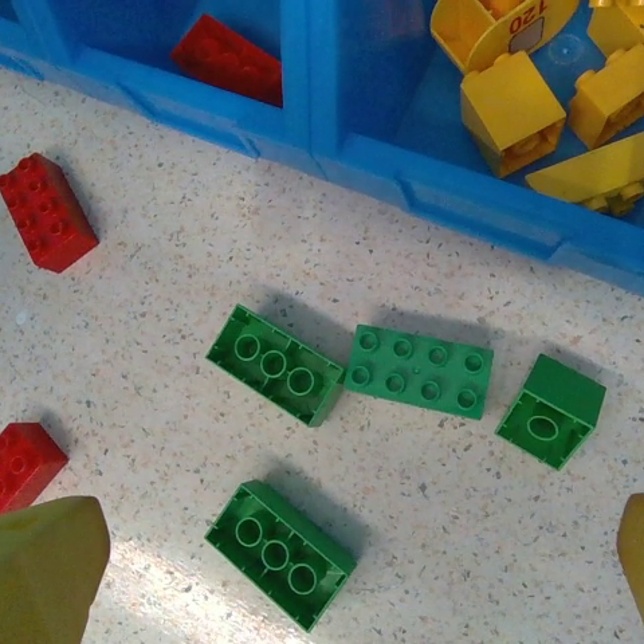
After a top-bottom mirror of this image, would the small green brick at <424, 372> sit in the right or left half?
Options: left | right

right

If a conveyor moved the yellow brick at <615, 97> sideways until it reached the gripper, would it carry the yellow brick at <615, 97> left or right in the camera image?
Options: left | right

left

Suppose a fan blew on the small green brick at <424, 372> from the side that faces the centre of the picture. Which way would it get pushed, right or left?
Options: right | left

right

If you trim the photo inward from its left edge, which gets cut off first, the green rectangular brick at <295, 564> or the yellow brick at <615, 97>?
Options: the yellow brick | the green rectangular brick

the green rectangular brick

